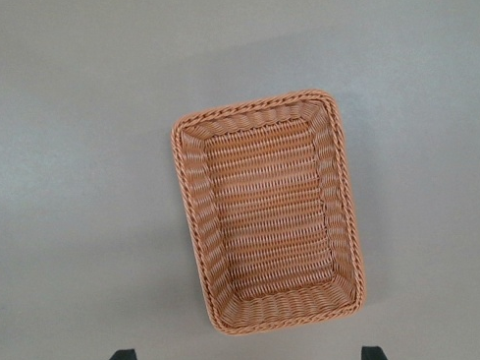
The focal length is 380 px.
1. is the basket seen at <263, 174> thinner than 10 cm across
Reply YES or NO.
NO
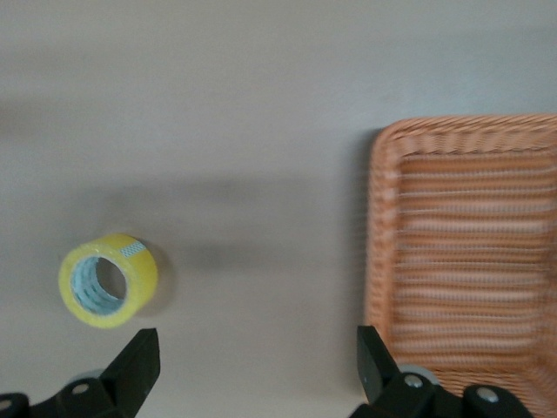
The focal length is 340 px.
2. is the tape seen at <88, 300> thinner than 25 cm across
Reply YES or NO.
YES
